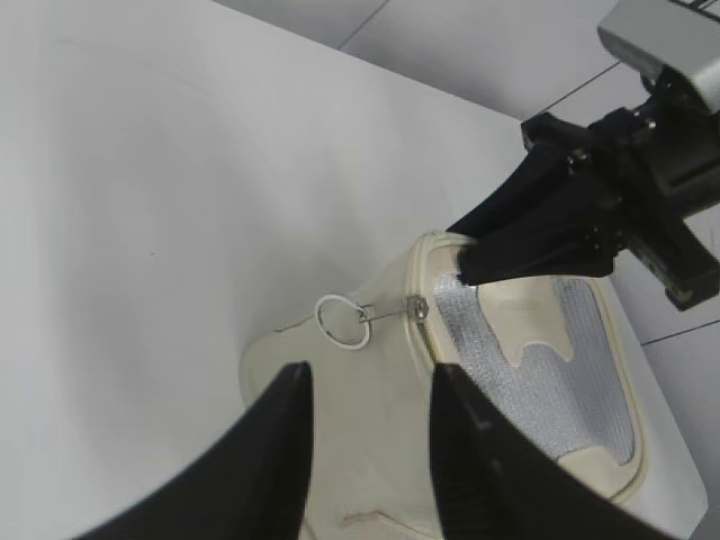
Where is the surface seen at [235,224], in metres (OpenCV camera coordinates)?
(-0.082, -0.018, 0.367)

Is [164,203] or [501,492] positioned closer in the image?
[501,492]

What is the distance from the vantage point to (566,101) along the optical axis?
2.695ft

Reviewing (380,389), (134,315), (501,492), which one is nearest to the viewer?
(501,492)

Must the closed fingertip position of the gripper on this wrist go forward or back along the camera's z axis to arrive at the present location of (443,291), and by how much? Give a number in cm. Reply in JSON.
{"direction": "forward", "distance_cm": 13.9}

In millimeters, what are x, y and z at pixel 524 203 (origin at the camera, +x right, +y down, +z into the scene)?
(80, -24, 268)

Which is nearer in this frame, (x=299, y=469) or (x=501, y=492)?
(x=501, y=492)

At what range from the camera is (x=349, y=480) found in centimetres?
25.7

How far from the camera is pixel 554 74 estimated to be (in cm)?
79.3

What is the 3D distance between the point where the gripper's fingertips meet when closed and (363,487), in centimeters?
14.8

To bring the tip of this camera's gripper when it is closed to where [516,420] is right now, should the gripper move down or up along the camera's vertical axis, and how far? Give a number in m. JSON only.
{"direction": "down", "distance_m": 0.041}

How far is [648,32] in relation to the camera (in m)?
0.208

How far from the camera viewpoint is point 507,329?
0.916 feet

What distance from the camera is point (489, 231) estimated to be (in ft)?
0.914

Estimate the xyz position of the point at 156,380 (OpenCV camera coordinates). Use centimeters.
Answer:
(-10.4, 6.6, 28.5)

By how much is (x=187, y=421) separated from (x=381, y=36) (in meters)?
0.500

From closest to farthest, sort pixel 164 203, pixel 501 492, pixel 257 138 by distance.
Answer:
pixel 501 492
pixel 164 203
pixel 257 138

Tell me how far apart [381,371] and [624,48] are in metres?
0.164

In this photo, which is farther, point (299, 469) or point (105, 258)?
point (105, 258)

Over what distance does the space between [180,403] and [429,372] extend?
139 mm

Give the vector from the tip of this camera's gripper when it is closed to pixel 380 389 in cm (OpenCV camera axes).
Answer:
(0.6, 2.5, 12.1)

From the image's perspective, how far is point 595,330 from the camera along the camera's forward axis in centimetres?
33.4

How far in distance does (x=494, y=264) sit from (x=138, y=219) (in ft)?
0.654

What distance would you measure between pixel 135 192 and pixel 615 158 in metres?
0.255

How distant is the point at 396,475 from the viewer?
0.237m

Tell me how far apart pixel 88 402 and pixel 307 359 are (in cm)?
10.2

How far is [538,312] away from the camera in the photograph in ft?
0.987
